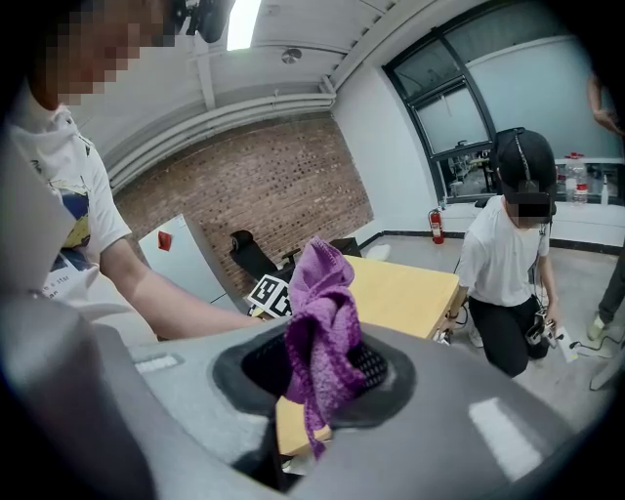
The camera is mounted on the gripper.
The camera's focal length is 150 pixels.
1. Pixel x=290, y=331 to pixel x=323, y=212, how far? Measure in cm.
227.4 cm
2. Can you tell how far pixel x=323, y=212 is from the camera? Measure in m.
2.264 m
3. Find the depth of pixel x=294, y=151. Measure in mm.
1963 mm
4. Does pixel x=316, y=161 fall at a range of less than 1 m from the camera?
no
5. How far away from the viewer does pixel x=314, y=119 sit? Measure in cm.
202.6 cm
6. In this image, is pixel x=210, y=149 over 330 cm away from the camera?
no
